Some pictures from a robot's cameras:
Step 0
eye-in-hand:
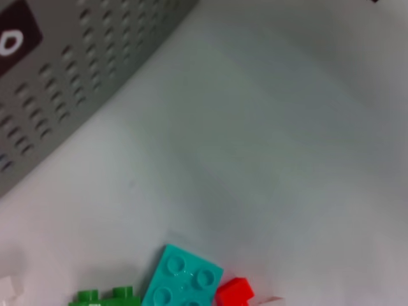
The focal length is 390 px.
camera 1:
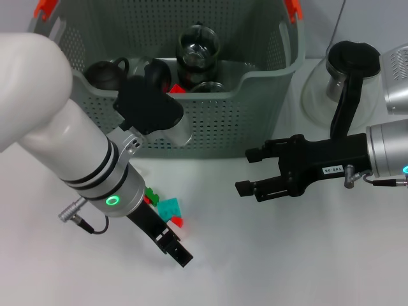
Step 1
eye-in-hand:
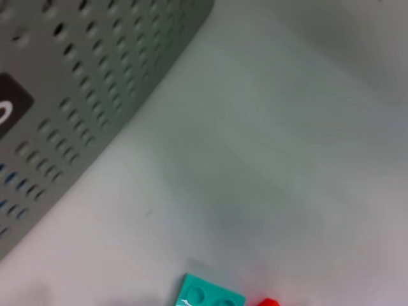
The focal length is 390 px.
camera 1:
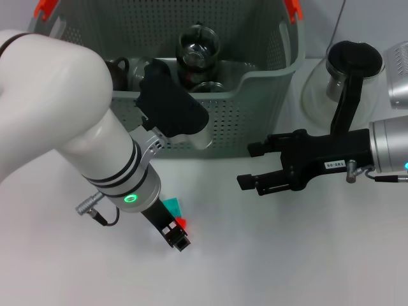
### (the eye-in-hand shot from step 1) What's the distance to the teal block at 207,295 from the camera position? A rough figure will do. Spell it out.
Seven inches.

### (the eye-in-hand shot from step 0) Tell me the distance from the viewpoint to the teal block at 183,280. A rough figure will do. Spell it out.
Seven inches.

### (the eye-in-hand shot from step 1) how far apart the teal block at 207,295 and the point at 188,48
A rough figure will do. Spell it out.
Five inches.

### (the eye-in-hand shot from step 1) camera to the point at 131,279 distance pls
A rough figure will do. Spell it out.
Eight inches.

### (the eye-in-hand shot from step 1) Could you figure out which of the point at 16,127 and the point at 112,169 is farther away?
The point at 112,169.

